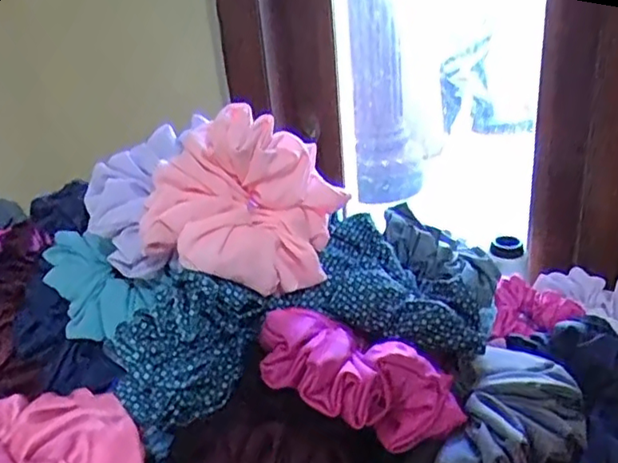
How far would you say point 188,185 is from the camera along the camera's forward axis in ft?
1.26

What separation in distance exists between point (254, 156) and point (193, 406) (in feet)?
0.51

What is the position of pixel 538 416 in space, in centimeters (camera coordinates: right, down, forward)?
(13.3, 10.7, 35.9)

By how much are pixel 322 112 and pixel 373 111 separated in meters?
1.49

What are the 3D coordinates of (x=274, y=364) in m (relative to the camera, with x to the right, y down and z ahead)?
(-0.021, 0.080, 0.373)

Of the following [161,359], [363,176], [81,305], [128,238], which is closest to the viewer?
[161,359]

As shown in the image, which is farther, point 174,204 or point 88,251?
point 88,251

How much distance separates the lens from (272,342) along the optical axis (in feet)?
1.24

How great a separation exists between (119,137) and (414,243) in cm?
53.3

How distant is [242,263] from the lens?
0.38 m

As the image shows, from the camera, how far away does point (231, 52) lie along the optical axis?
77.2 cm

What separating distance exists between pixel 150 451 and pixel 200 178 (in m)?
0.18

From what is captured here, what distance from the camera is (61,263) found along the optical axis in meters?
0.46

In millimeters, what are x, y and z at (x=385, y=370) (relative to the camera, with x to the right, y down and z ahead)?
(44, 81, 357)

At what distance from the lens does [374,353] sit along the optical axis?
36.9 centimetres

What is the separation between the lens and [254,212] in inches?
15.88

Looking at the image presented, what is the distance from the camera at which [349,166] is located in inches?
105.96

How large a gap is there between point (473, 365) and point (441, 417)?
59mm

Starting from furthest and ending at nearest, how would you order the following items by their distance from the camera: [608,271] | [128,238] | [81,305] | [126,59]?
[608,271]
[126,59]
[81,305]
[128,238]

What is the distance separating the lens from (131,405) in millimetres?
358

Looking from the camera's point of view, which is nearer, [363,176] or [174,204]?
[174,204]

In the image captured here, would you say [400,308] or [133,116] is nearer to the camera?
[400,308]

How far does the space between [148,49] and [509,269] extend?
1.782ft
